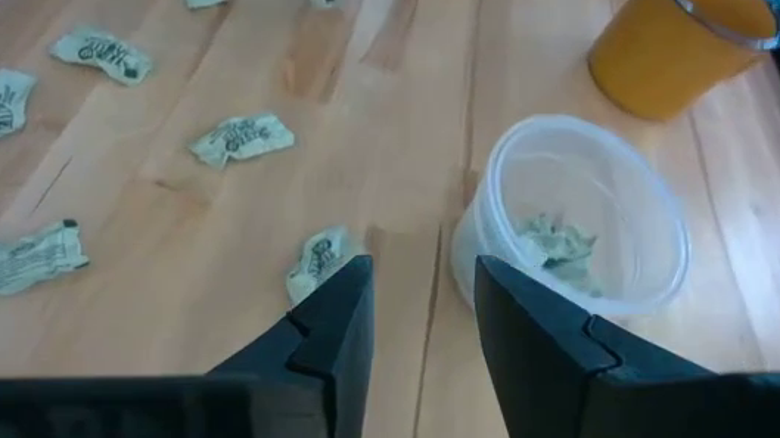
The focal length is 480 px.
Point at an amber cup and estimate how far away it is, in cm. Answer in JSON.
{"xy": [695, 25], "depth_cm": 33.2}
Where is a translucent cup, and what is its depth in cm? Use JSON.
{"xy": [566, 173], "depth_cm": 27.3}
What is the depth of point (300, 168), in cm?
29.0
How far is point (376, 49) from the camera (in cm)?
36.1
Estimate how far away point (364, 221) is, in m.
0.284
